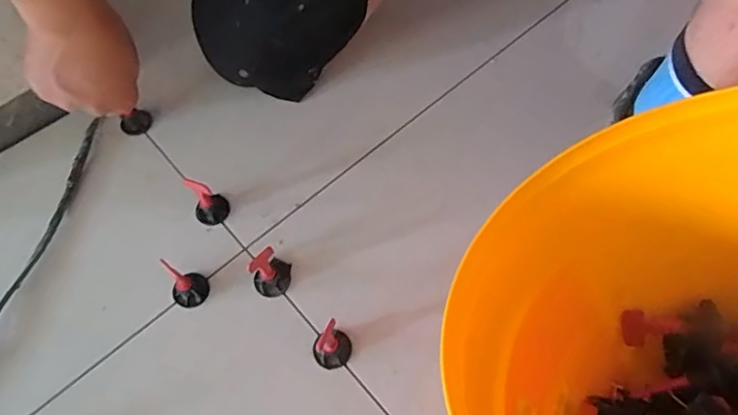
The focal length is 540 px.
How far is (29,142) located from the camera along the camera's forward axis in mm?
545

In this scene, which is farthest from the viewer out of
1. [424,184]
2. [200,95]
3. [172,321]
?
[200,95]

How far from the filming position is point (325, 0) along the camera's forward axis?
460mm

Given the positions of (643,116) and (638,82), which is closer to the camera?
(643,116)

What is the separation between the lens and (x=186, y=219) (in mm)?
497

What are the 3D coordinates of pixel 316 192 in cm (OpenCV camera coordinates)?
(-4.9, -1.4, 50.7)

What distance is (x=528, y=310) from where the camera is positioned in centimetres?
30.8

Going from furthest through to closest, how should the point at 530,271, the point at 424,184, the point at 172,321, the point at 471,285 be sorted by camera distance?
1. the point at 424,184
2. the point at 172,321
3. the point at 530,271
4. the point at 471,285

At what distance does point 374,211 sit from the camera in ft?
1.633

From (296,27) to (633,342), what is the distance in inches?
14.09

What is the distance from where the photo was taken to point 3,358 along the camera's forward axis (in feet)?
1.443

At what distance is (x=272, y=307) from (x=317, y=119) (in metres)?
0.192

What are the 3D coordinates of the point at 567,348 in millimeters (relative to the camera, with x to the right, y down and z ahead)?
(124, 88, 337)

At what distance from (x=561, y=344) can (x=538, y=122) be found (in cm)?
27.2

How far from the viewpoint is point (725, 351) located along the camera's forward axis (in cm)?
33.2

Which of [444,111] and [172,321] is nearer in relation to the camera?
[172,321]

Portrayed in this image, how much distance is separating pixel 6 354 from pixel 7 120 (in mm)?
226

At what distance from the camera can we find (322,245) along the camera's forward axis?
19.02 inches

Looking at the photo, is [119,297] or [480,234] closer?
[480,234]

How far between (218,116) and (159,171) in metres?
0.080

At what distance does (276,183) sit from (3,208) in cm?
28.6

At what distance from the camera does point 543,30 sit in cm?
57.3

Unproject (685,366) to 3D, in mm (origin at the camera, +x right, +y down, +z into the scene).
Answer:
(199, 99, 339)
